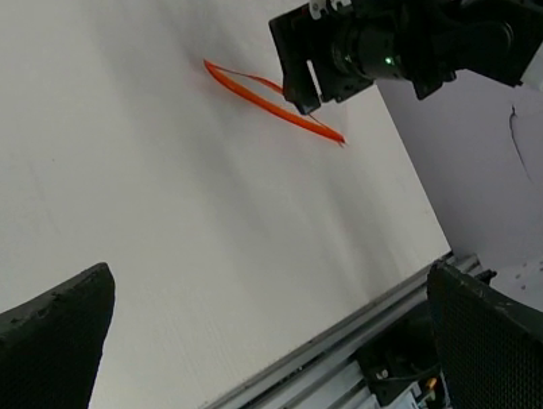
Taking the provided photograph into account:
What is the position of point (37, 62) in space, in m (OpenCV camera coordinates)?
(-0.199, -0.120, 0.440)

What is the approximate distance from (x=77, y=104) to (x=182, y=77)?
5.33 inches

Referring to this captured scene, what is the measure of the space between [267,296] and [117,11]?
0.324 meters

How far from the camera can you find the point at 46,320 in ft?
0.340

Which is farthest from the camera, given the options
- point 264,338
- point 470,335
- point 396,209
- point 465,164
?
point 465,164

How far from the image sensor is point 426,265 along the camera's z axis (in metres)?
0.778

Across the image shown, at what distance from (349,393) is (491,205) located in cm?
45.7

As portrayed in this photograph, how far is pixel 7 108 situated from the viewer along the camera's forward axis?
406 millimetres

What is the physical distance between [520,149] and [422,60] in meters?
0.490

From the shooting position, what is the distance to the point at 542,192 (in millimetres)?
809

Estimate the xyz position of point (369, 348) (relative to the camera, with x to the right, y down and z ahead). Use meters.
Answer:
(0.111, 0.163, 0.595)

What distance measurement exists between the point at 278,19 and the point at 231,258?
9.03 inches

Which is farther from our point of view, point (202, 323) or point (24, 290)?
point (202, 323)

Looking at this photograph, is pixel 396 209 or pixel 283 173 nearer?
pixel 283 173

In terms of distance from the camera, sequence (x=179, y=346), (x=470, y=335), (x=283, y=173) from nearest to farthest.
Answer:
(x=470, y=335), (x=179, y=346), (x=283, y=173)

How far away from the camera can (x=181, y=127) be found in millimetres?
529

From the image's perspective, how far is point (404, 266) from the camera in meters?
0.739

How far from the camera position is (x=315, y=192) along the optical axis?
64.9cm

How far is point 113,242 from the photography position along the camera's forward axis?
0.432 meters

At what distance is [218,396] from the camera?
452 mm

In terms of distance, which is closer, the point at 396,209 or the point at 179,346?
the point at 179,346

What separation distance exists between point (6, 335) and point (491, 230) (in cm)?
88.3

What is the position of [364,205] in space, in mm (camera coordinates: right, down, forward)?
(126, 0, 717)
